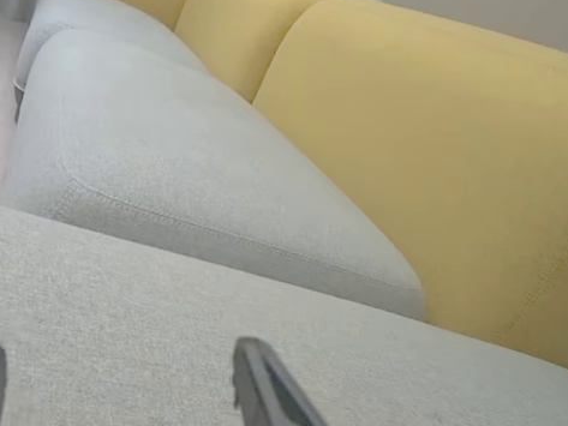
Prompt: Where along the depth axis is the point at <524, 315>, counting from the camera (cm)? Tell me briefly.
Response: 85.5 centimeters from the camera.

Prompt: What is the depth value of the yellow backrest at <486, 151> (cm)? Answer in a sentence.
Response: The camera is 97.4 centimeters from the yellow backrest at <486, 151>.

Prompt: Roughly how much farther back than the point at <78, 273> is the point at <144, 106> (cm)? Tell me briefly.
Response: Close to 60.9 centimeters.

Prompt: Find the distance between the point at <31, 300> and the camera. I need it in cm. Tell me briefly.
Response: About 31.3 centimeters from the camera.

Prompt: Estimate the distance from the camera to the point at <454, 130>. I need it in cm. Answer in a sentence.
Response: It's 104.7 centimeters away.

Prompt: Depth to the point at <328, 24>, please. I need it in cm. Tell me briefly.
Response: Around 156.9 centimeters.

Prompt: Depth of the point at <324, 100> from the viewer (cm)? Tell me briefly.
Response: Approximately 143.0 centimeters.

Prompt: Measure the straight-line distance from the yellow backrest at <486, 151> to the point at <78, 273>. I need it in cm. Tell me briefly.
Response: 74.0 centimeters or so.

